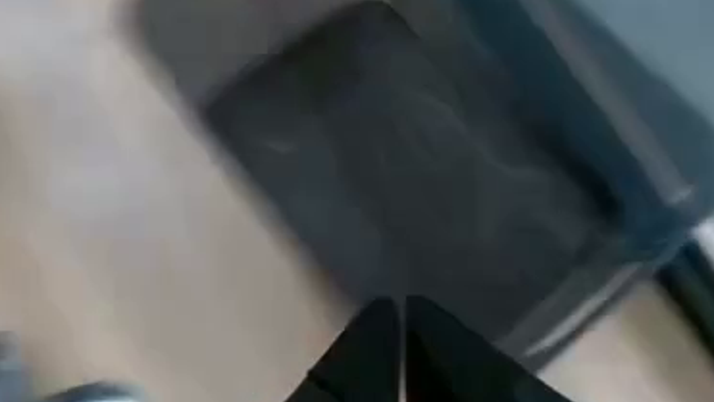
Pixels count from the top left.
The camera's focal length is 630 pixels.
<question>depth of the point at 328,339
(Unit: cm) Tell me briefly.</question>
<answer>The distance between the lens and the point at 328,339 is 26.8cm.</answer>
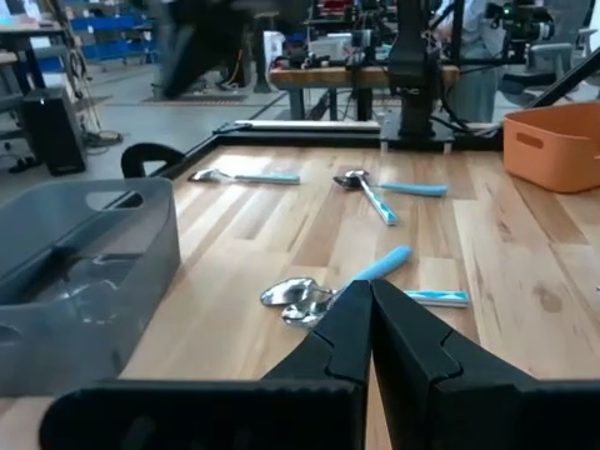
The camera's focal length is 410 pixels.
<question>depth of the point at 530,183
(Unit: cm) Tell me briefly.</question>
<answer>The distance between the lens and the point at 530,183 is 53.3cm.</answer>
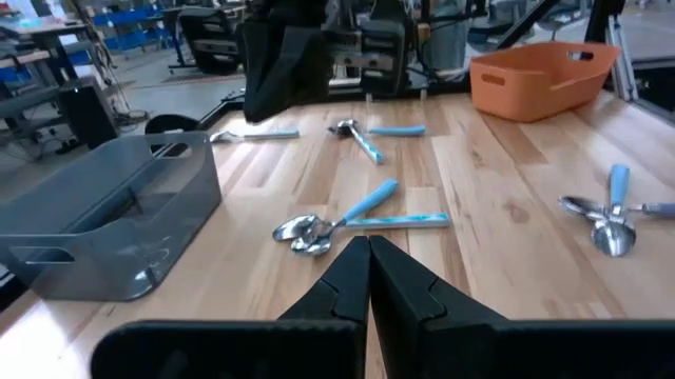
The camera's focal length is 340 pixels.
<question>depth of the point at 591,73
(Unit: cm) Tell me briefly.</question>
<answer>The distance between the lens and the point at 591,73 is 55.1cm.</answer>
